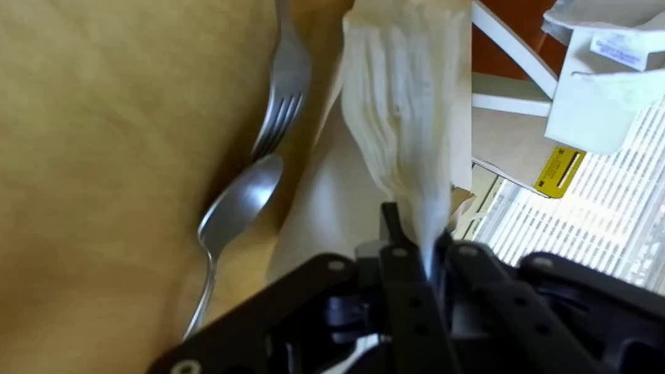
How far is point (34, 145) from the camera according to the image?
0.454 feet

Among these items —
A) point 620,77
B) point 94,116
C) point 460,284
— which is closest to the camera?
point 460,284

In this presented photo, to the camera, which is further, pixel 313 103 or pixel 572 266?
pixel 313 103

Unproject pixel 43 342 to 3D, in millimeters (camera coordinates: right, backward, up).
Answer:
(-113, -178, -61)

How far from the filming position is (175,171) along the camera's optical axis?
7.60 inches

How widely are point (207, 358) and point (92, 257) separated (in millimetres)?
115

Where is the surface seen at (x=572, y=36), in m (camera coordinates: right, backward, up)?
(0.247, -0.467, 0.156)

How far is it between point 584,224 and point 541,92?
102.4 cm

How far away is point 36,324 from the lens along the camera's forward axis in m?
0.171

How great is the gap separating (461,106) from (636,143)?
1302 mm

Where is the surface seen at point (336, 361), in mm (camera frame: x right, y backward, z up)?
(1, -119, -45)

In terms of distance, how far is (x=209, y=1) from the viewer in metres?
0.166

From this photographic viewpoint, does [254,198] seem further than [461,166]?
No

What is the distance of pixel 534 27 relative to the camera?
53.9cm

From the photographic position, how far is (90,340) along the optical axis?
199 mm

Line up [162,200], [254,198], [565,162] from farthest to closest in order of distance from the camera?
[565,162], [254,198], [162,200]

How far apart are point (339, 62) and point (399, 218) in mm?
130

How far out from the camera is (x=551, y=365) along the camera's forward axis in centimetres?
7.8

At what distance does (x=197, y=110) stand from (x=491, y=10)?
1.498ft

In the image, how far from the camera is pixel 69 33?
0.131 meters

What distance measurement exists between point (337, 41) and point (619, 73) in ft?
1.075

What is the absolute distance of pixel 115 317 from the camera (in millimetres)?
206
